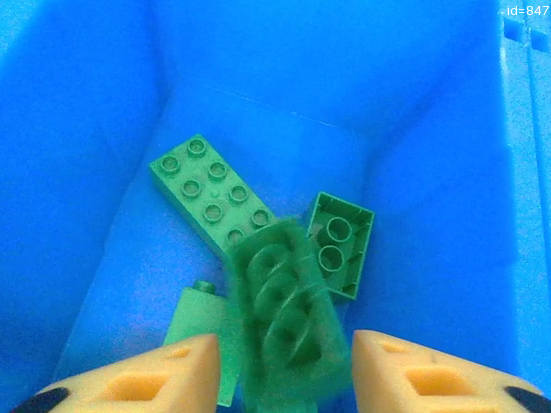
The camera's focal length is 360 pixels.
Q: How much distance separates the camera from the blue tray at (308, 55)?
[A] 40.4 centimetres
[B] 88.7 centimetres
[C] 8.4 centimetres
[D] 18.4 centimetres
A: D
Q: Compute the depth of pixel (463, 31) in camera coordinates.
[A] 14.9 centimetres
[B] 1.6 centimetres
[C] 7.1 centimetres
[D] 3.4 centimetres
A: A
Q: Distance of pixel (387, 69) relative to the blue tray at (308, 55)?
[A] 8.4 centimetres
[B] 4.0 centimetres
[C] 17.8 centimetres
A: B
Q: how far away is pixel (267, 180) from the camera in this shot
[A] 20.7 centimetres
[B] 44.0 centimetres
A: A
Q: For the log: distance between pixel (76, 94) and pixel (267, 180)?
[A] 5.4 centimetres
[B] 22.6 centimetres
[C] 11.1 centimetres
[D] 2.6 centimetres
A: C
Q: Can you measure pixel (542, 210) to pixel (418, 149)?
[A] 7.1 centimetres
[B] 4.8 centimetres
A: A
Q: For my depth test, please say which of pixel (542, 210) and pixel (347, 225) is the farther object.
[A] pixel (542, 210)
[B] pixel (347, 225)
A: B
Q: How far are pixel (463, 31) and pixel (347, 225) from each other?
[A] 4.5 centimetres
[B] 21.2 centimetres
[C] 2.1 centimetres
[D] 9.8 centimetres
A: D
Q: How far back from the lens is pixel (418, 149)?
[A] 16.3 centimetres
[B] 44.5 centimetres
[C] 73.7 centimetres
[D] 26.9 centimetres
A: A
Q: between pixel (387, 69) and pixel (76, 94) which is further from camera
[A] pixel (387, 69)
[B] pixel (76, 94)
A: A
